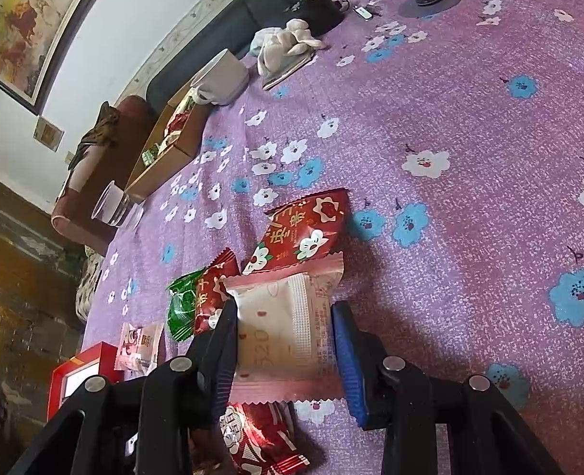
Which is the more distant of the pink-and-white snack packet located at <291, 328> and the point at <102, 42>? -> The point at <102, 42>
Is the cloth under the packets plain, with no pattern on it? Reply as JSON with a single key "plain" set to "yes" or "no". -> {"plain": "no"}
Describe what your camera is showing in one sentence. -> A black two-fingered gripper holds a small pink-edged packet over a purple cloth with white and blue flowers, with red and green packets nearby and a box, a white mug and a small figurine further back.
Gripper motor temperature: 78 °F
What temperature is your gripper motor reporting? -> 78 °F
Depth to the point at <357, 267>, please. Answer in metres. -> About 0.150 meters
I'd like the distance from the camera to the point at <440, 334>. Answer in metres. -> About 0.107 meters
